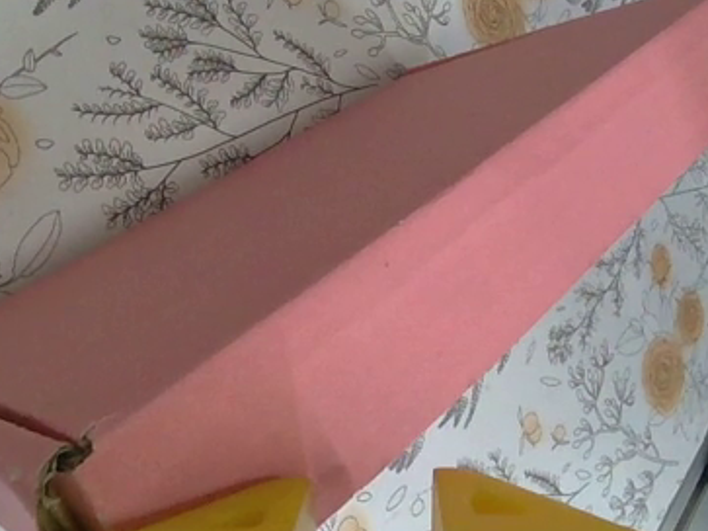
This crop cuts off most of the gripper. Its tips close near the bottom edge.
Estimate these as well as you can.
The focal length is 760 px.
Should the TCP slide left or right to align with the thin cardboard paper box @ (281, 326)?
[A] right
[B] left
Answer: B
